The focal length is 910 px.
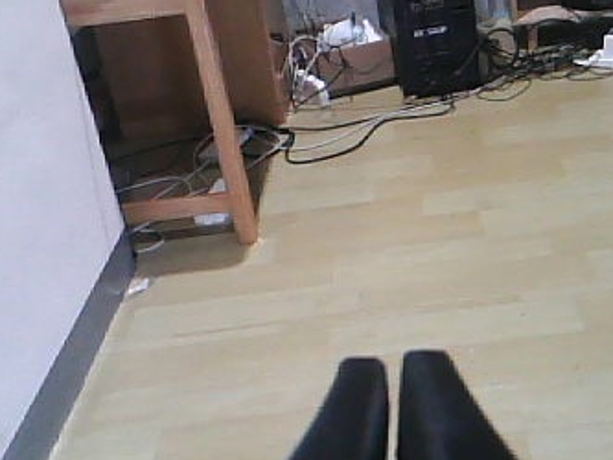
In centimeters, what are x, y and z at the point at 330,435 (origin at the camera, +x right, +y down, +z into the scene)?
(0.3, 2.1, 9.5)

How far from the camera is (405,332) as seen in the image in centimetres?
174.8

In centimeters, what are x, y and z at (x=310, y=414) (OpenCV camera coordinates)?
(0.8, 31.7, 158.5)

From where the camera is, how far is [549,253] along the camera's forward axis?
1911 mm

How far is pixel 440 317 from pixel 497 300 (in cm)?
12.0

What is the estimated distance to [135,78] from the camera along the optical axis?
2.807m

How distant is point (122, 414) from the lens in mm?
1683

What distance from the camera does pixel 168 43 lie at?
2737 millimetres

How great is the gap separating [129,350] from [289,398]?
1.319ft

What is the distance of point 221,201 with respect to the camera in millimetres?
2154

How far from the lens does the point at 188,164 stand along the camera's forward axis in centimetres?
264.3

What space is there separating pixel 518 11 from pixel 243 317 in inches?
69.57

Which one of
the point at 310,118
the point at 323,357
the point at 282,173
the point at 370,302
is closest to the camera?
the point at 323,357

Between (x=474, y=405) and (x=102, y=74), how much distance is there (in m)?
2.852

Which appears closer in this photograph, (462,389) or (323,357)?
(462,389)

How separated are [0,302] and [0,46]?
437mm

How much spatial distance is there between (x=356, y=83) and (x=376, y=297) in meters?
1.256

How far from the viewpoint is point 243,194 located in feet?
6.975

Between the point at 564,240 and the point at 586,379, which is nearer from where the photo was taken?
the point at 586,379

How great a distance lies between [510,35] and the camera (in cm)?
318.8

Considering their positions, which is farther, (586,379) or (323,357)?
(323,357)

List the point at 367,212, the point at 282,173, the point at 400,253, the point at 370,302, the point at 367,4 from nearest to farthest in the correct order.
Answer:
the point at 370,302 → the point at 400,253 → the point at 367,212 → the point at 282,173 → the point at 367,4

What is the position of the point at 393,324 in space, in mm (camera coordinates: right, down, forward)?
(169, 185, 1775)
